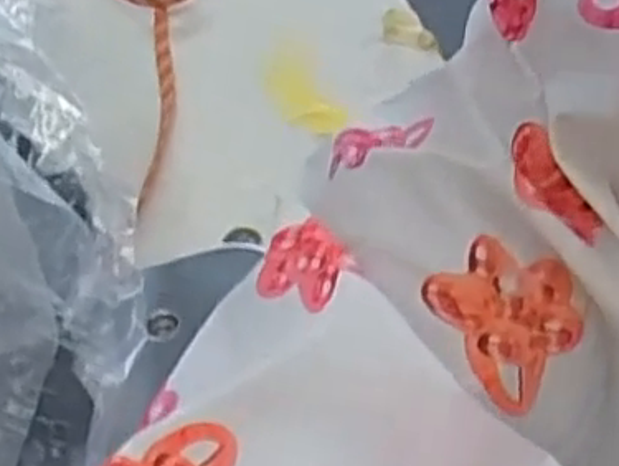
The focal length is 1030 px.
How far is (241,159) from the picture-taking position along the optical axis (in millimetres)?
342

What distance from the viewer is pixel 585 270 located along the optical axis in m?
0.21

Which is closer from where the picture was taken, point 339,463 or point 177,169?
point 339,463

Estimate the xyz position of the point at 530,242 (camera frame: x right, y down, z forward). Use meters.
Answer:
(0.047, 0.002, 0.214)

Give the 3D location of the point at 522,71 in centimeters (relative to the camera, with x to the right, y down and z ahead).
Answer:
(4.9, -3.7, 23.3)

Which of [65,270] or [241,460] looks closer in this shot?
[241,460]

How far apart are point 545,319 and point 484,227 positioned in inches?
0.91

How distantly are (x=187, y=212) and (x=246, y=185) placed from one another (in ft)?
0.07

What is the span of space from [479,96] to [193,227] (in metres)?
0.12

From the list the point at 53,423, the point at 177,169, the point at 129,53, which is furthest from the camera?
the point at 129,53

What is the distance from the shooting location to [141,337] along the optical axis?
0.955 ft

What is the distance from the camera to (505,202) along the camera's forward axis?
21.1 centimetres

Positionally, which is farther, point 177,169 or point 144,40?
point 144,40

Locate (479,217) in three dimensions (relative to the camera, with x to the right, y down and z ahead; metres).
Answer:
(0.036, -0.003, 0.213)

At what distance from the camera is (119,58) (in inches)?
15.09

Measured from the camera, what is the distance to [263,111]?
1.173 ft

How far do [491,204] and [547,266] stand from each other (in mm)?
19

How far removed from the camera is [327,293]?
0.20m

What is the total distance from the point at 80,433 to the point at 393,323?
11.2 cm

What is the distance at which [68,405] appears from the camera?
0.27 meters

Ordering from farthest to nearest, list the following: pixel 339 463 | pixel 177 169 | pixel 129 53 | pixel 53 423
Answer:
pixel 129 53, pixel 177 169, pixel 53 423, pixel 339 463

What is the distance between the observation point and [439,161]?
0.22 m

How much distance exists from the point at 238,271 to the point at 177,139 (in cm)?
6.1
